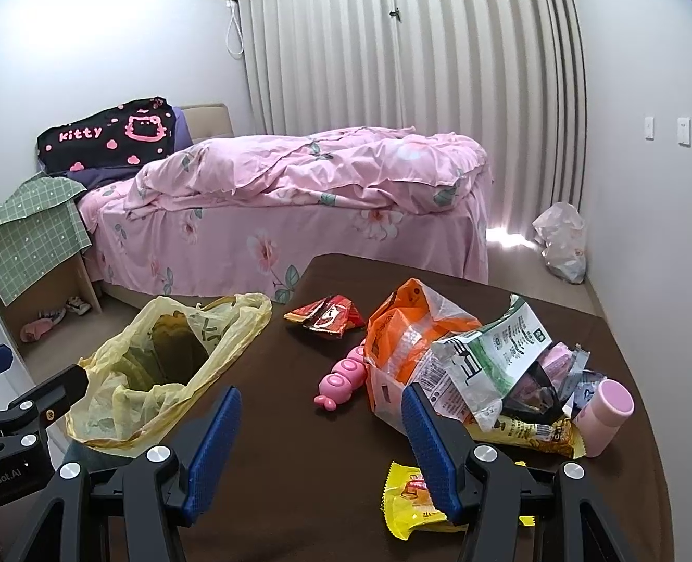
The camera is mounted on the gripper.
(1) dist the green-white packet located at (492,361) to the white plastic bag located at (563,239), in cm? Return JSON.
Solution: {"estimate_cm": 167.7}
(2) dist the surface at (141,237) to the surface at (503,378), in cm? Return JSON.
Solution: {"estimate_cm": 126.3}
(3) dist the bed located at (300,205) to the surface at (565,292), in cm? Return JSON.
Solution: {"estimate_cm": 151.0}
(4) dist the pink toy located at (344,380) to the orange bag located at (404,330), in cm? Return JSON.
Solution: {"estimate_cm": 7.5}
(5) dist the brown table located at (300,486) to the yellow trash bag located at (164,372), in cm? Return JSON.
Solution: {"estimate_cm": 37.8}
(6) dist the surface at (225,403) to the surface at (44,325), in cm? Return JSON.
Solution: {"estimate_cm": 204.2}
